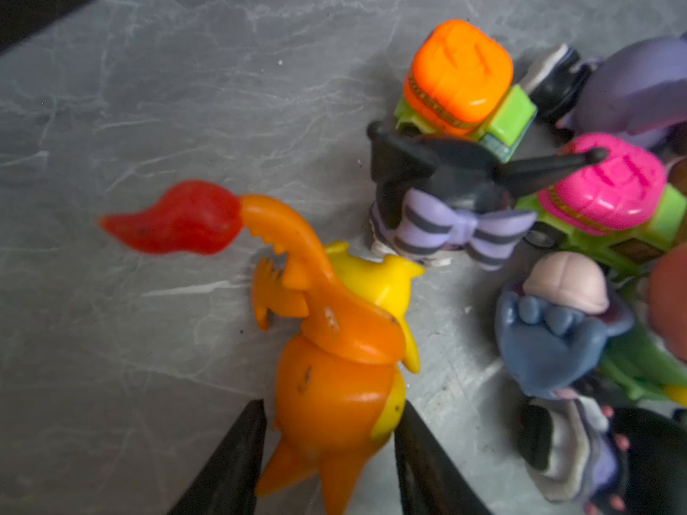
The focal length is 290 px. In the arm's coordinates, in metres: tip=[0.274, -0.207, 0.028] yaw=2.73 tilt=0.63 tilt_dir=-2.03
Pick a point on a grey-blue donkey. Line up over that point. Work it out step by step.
Grey-blue donkey: at (554, 338)
Spot straight below the gripper: (326, 418)
Error right in the image ~ 0.069 m
Error up in the image ~ 0.024 m
Image right, in the arm's axes = (cos(yaw), sin(yaw)) = (cos(2.73), sin(2.73)) = (-0.916, 0.400)
Image up, in the arm's axes = (-sin(yaw), cos(yaw)) = (-0.400, -0.916)
Move = error right * image right + error up * image up = 0.069 * (-0.916, 0.400) + 0.024 * (-0.400, -0.916) = (-0.073, 0.006) m
Target = tip + move = (0.274, -0.207) + (-0.073, 0.006) = (0.201, -0.201) m
Length of the move = sqrt((-0.073)**2 + 0.006**2) = 0.073 m
Already lined up (within 0.02 m)? 0.073 >= 0.02, so no
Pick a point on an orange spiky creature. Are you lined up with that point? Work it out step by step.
Orange spiky creature: at (329, 391)
Spot straight below the gripper: (326, 418)
Error right in the image ~ 0.000 m
Error up in the image ~ 0.014 m
Image right, in the arm's axes = (cos(yaw), sin(yaw)) = (cos(2.73), sin(2.73)) = (-0.916, 0.400)
Image up, in the arm's axes = (-sin(yaw), cos(yaw)) = (-0.400, -0.916)
Move = error right * image right + error up * image up = 0.000 * (-0.916, 0.400) + 0.014 * (-0.400, -0.916) = (-0.006, -0.013) m
Target = tip + move = (0.274, -0.207) + (-0.006, -0.013) = (0.268, -0.220) m
Length of the move = sqrt((-0.006)**2 + (-0.013)**2) = 0.014 m
Lined up (within 0.02 m)? 0.014 < 0.02, so yes
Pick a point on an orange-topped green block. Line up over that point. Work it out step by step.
Orange-topped green block: at (459, 72)
Spot straight below the gripper: (326, 418)
Error right in the image ~ 0.040 m
Error up in the image ~ 0.098 m
Image right, in the arm's axes = (cos(yaw), sin(yaw)) = (cos(2.73), sin(2.73)) = (-0.916, 0.400)
Image up, in the arm's axes = (-sin(yaw), cos(yaw)) = (-0.400, -0.916)
Move = error right * image right + error up * image up = 0.040 * (-0.916, 0.400) + 0.098 * (-0.400, -0.916) = (-0.076, -0.074) m
Target = tip + move = (0.274, -0.207) + (-0.076, -0.074) = (0.198, -0.281) m
Length of the move = sqrt((-0.076)**2 + (-0.074)**2) = 0.106 m
Already lined up (within 0.02 m)? 0.106 >= 0.02, so no
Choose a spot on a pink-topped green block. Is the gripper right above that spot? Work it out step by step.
Pink-topped green block: at (607, 184)
Spot straight below the gripper: (326, 418)
Error right in the image ~ 0.085 m
Error up in the image ~ 0.067 m
Image right, in the arm's axes = (cos(yaw), sin(yaw)) = (cos(2.73), sin(2.73)) = (-0.916, 0.400)
Image up, in the arm's axes = (-sin(yaw), cos(yaw)) = (-0.400, -0.916)
Move = error right * image right + error up * image up = 0.085 * (-0.916, 0.400) + 0.067 * (-0.400, -0.916) = (-0.105, -0.027) m
Target = tip + move = (0.274, -0.207) + (-0.105, -0.027) = (0.169, -0.234) m
Length of the move = sqrt((-0.105)**2 + (-0.027)**2) = 0.108 m
Lined up (within 0.02 m)? 0.108 >= 0.02, so no
